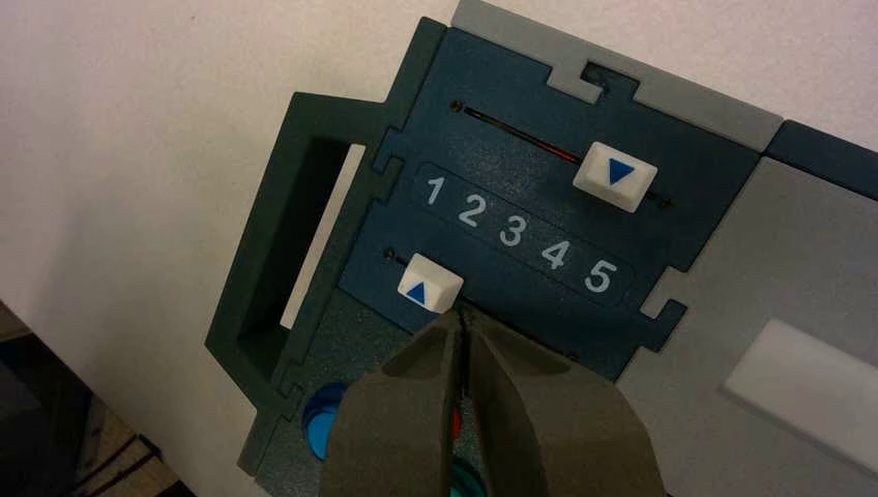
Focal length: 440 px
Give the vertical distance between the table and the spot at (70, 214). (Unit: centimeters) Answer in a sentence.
Measured up from the table, the spot at (70, 214) is at 0.0 centimetres.
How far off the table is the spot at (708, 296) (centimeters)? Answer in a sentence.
The spot at (708, 296) is 8.7 centimetres above the table.
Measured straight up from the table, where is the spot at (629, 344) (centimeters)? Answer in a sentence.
Relative to the table, the height of the spot at (629, 344) is 8.7 centimetres.
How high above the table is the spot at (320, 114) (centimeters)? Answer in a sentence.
Measured up from the table, the spot at (320, 114) is at 8.7 centimetres.
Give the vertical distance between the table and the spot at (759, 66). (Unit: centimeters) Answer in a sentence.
The spot at (759, 66) is 0.0 centimetres above the table.
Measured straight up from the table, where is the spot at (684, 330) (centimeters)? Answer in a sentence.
Relative to the table, the height of the spot at (684, 330) is 8.7 centimetres.
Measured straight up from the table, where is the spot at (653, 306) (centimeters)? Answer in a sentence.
Measured up from the table, the spot at (653, 306) is at 8.7 centimetres.
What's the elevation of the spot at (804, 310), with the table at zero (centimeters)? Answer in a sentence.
The spot at (804, 310) is 8.6 centimetres above the table.
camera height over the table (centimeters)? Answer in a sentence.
The lens's height over the table is 23.1 centimetres.
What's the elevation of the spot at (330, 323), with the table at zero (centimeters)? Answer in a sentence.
Measured up from the table, the spot at (330, 323) is at 8.8 centimetres.
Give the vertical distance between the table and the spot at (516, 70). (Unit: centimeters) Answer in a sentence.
Relative to the table, the height of the spot at (516, 70) is 8.8 centimetres.
